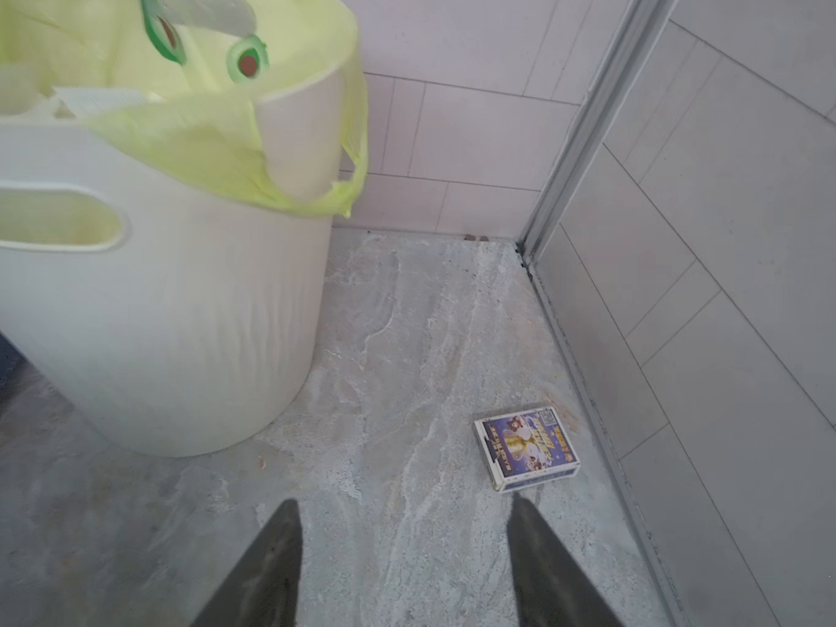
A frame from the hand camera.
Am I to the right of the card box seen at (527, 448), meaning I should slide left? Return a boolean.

false

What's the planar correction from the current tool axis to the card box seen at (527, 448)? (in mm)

120 millimetres right; 233 millimetres down

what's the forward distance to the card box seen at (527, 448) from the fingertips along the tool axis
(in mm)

236 millimetres

